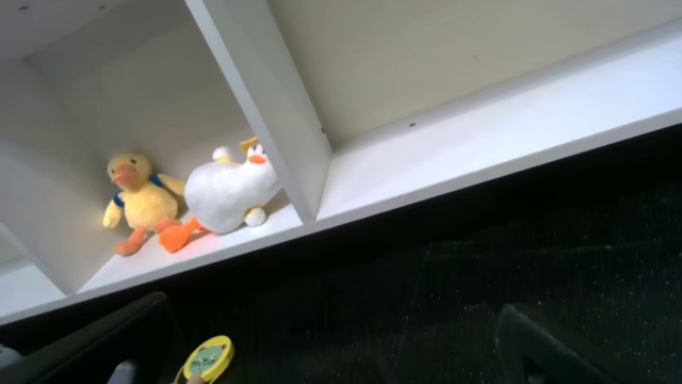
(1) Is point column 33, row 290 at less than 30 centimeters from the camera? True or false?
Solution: False.
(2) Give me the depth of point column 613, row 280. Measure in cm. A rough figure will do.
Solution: Around 26 centimeters.
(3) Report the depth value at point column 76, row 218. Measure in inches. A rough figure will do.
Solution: Around 17 inches.
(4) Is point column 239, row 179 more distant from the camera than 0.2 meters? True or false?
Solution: True.
